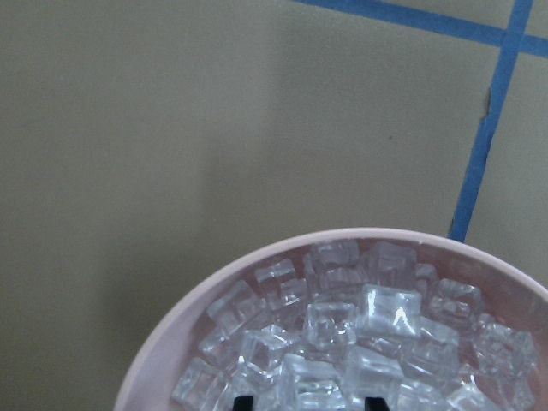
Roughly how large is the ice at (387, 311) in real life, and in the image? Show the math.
Actual size ≈ 2.6 cm
Endpoints: (358, 309), (419, 315)
Apparent size = √((419 - 358)² + (315 - 309)²) = 61 px
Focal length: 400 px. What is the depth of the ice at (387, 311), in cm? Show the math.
Depth = focal length × actual size / apparent size = 400 × 2.6 / 61 = 17.0 cm
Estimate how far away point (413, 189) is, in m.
0.236
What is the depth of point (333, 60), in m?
0.231
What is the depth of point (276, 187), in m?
0.240
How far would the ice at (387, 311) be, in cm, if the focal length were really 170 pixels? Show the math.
Depth = focal length × actual size / apparent size = 170 × 2.6 / 61 = 7.2 cm
